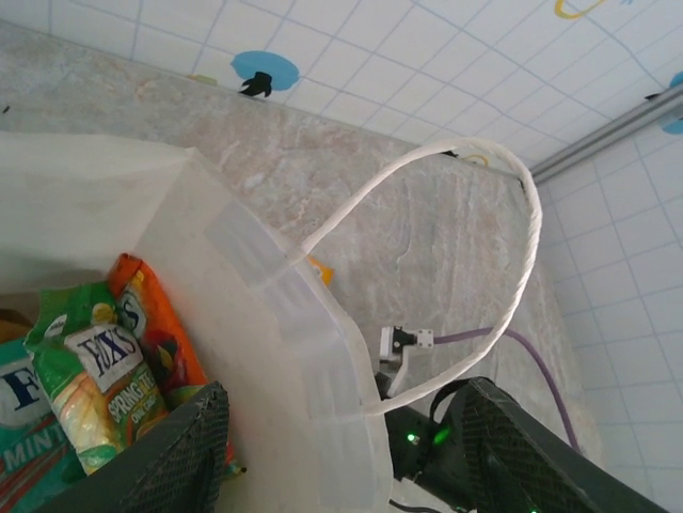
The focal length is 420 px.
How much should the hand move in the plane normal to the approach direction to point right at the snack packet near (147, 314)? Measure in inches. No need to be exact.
Left: 5 in, down: 3 in.
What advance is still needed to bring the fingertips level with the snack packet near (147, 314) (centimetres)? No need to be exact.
15 cm.
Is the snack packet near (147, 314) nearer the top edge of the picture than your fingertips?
Yes.
